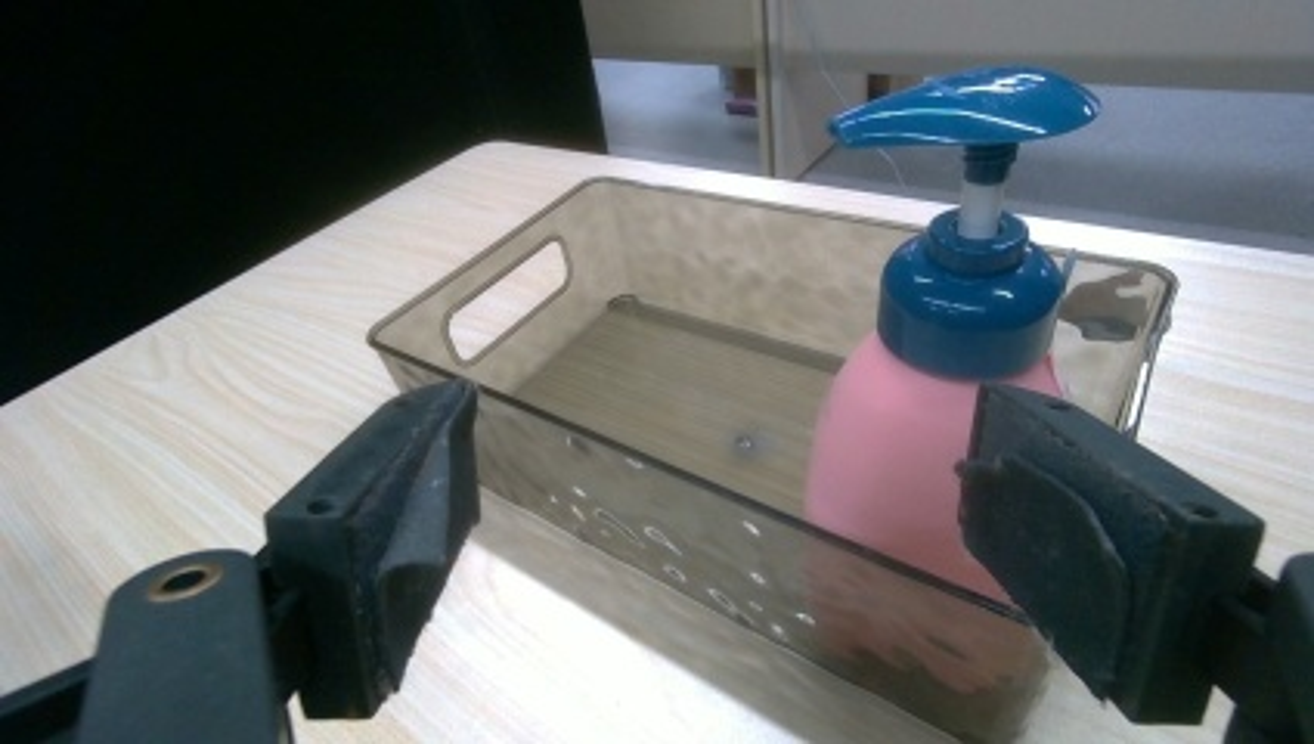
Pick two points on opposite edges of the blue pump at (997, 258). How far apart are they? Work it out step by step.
Actual span ≈ 6.2 cm
Opposite edges: (955, 77), (1023, 366)
Apparent span = √((1023 - 955)² + (366 - 77)²) = 297 px
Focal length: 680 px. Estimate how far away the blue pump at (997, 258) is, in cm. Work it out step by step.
Distance = focal length × actual span / apparent span = 680 × 6.2 / 297 = 14.2 cm
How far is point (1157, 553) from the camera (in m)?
0.065
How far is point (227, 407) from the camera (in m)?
0.382
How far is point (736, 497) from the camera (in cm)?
18.2
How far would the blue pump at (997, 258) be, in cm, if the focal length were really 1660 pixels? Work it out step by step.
Distance = focal length × actual span / apparent span = 1660 × 6.2 / 297 = 34.7 cm
